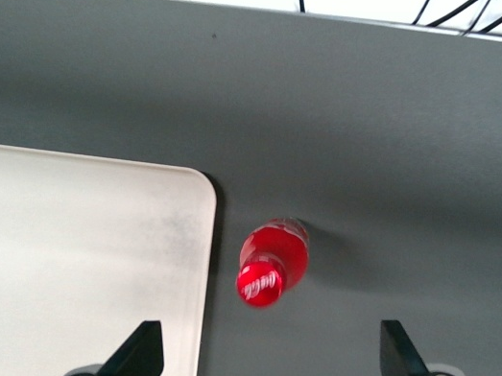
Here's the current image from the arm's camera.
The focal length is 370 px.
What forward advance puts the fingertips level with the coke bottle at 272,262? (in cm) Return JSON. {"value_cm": 5.7}
